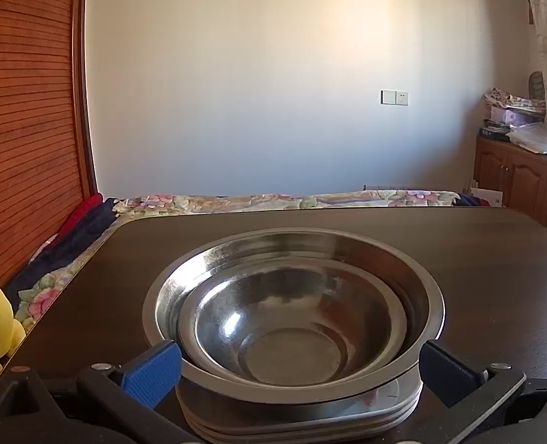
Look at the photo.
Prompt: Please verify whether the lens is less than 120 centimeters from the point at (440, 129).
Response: No.

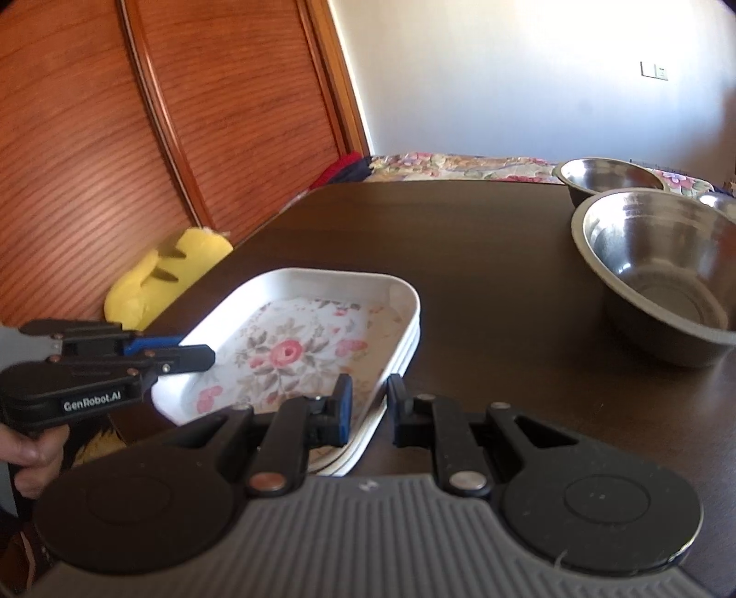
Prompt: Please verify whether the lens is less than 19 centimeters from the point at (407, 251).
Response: No.

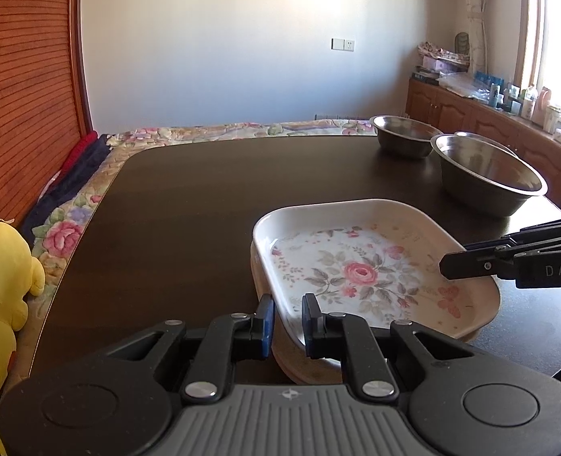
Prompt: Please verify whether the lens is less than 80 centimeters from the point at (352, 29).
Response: No.

